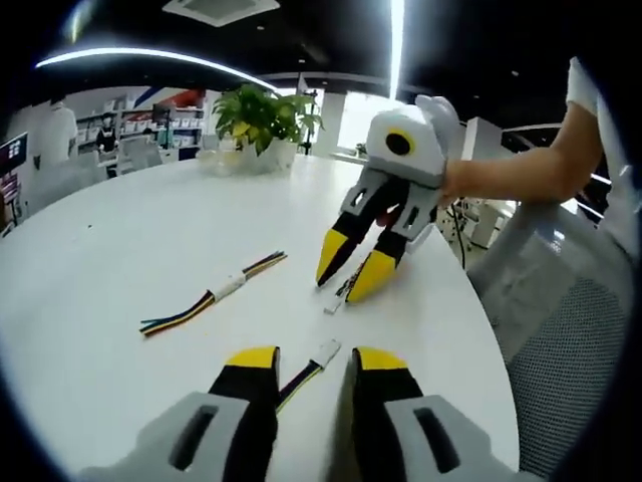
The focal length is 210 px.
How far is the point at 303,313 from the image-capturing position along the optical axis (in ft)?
0.535

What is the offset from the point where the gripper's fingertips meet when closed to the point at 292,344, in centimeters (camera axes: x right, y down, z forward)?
(-1.5, 1.5, 1.0)

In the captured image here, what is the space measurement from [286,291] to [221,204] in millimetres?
257

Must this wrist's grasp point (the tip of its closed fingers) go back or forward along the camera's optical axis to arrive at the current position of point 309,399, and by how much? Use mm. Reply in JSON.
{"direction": "back", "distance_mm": 24}

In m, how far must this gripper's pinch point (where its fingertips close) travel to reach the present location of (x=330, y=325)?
0.035

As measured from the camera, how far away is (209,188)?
450 mm

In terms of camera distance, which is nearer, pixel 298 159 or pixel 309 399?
pixel 309 399

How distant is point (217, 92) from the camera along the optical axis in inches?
177.97

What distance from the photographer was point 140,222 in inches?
9.84

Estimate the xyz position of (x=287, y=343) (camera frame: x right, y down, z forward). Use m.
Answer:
(-0.021, 0.065, 0.134)

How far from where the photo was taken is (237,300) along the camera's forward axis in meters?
0.162

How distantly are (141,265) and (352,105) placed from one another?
19.405 feet

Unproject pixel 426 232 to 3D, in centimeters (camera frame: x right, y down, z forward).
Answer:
(10.2, -1.6, 18.0)

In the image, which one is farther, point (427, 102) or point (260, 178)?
point (260, 178)

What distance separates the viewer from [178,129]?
406.9 cm

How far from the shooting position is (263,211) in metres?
0.348

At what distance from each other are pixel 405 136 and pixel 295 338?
18.2 centimetres

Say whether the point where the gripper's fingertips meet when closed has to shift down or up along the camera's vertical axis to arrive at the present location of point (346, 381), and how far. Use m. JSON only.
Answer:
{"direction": "down", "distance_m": 0.032}

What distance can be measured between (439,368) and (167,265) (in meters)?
0.267

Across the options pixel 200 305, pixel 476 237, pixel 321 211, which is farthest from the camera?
pixel 476 237

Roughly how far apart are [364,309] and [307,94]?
7.947 ft

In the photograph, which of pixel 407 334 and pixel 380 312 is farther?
pixel 380 312

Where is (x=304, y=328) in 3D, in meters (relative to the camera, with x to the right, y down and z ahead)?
(-0.010, 0.059, 0.149)

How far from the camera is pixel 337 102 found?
4650 mm

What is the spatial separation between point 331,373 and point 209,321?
0.095 meters

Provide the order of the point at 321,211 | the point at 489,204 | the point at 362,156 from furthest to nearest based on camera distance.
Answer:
the point at 362,156 > the point at 489,204 > the point at 321,211

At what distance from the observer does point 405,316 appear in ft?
0.568
